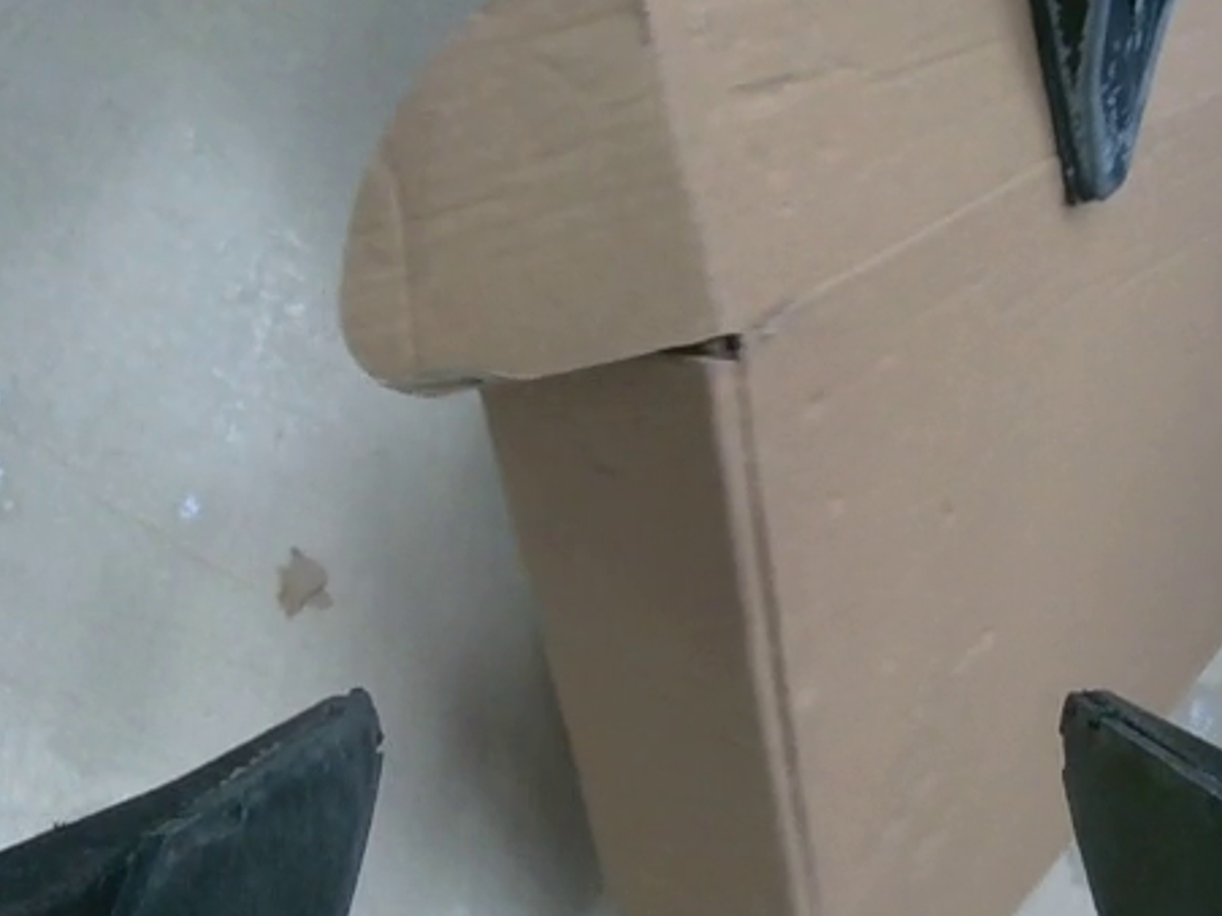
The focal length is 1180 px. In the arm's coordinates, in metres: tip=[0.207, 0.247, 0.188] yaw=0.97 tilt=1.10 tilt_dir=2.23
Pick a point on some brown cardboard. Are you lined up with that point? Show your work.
Brown cardboard: pixel (887, 391)
Where the gripper would land if lowered straight down: (365, 706)
Gap right in the image ≈ 0.052 m
Gap up in the image ≈ 0.054 m
Image right, in the arm's axes = (cos(yaw), sin(yaw)) = (cos(0.97), sin(0.97)) = (0.565, 0.825)
Image up, in the arm's axes = (-sin(yaw), cos(yaw)) = (-0.825, 0.565)
Move = gap right × image right + gap up × image up = 0.052 × (0.565, 0.825) + 0.054 × (-0.825, 0.565) = (-0.015, 0.073) m
New position = tip + move = (0.207, 0.247) + (-0.015, 0.073) = (0.192, 0.320) m
Distance to move = √((-0.015)² + 0.073²) = 0.075 m
Lined up (within 0.02 m)? 0.075 ≥ 0.02, so no
